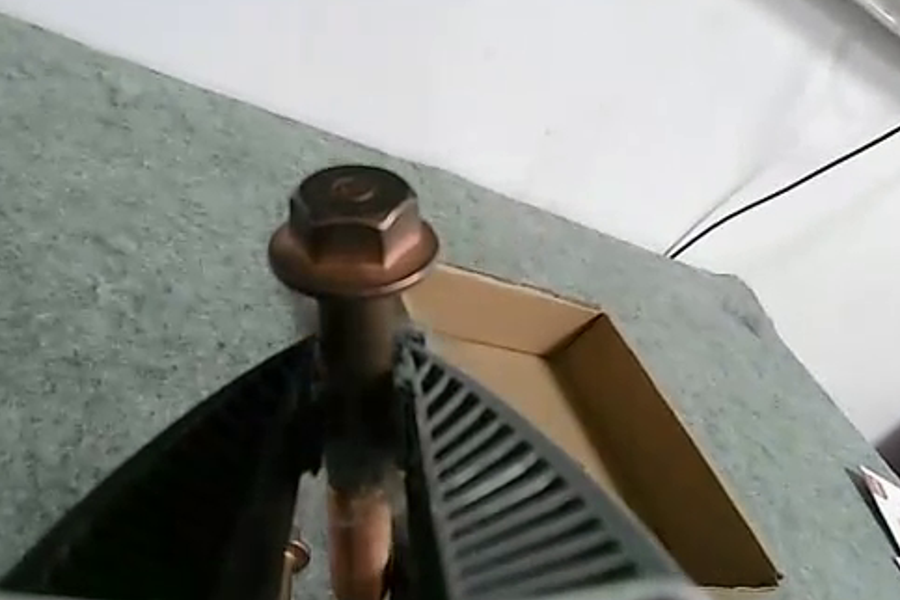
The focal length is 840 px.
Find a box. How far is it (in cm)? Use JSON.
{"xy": [550, 354], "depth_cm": 46.0}
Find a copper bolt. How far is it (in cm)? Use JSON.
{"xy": [354, 245], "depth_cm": 10.9}
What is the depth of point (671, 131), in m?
0.641
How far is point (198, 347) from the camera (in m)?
0.319
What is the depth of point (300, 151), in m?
0.497
